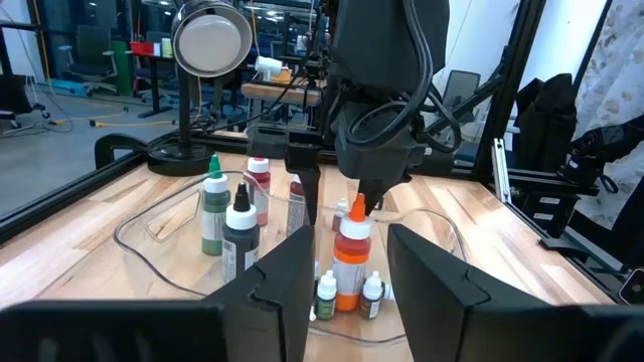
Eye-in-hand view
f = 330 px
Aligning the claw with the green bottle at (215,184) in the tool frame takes 13 centimetres to the left and 7 centimetres down.
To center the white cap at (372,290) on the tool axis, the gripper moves 4 centimetres to the right and 15 centimetres down.
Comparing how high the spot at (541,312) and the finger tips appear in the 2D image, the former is lower.
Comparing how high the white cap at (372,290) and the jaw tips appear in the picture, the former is lower.
